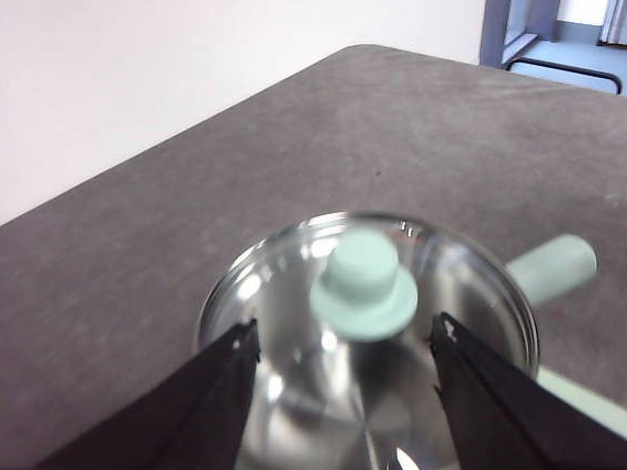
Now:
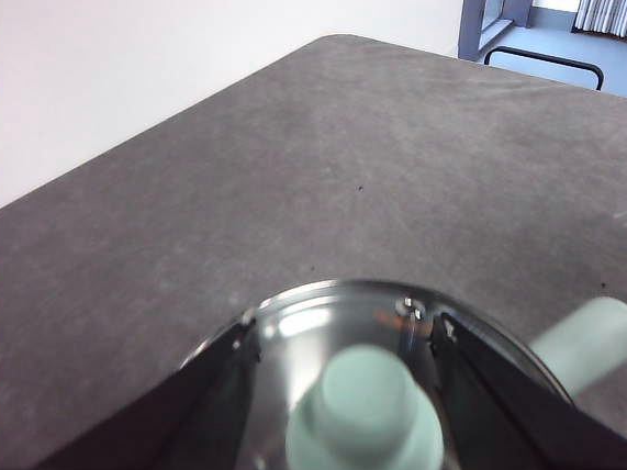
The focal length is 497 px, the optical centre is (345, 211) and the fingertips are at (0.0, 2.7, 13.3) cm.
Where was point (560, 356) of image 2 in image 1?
[526, 274]
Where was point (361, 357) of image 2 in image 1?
[363, 236]
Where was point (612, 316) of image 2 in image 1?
[571, 249]
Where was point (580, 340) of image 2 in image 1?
[543, 265]
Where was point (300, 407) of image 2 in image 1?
[319, 276]
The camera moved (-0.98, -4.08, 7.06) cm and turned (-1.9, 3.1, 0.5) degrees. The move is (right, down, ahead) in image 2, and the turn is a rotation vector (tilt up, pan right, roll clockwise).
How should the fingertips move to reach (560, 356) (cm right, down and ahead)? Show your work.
In image 1: (526, 274)
Lens distortion: small
Without the rotation = (526, 274) rotated by (1.9, -3.1, -0.5) degrees = (496, 255)
Disparity in y = 255 - 356 = -101 px
Pixels from centre = 255 - 211 = 44 px
Depth = (focal length * move down - pixels from centre * move ahead) / disparity = (497 * (-4.08) - 44 * 7.06) / (-101) = (-2027.76 - 310.64) / (-101) = -2338.4 / (-101) = 23.2 cm
Right of the camera = (x - centre x) * depth / focal length = (560 - 345) * 23.2 / 497 = 10.0 cm
Down from the camera = (y - centre y) * depth / focal length = (356 - 211) * 23.2 / 497 = 6.8 cm
Offset = (right, down, depth) - fingertips = (10.0, 6.8, 23.2) - (0.0, 2.7, 13.3) = (10.0, 4.1, 9.9) cm
Between the fingers? no
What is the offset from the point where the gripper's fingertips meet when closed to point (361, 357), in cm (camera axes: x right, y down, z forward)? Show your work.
In image 1: (363, 236)
Lens distortion: small
Without the rotation = (363, 236) rotated by (1.9, -3.1, -0.5) degrees = (336, 219)
Disparity in y = 219 - 357 = -138 px
Pixels from centre = 219 - 211 = 8 px
Depth = (focal length * move down - pixels from centre * move ahead) / disparity = (497 * (-4.08) - 8 * 7.06) / (-138) = (-2027.76 - 56.48) / (-138) = -2084.24 / (-138) = 15.1 cm
Right of the camera = (x - centre x) * depth / focal length = (361 - 345) * 15.1 / 497 = 0.5 cm
Down from the camera = (y - centre y) * depth / focal length = (357 - 211) * 15.1 / 497 = 4.4 cm
Offset = (right, down, depth) - fingertips = (0.5, 4.4, 15.1) - (0.0, 2.7, 13.3) = (0.5, 1.7, 1.8) cm
Between the fingers? no
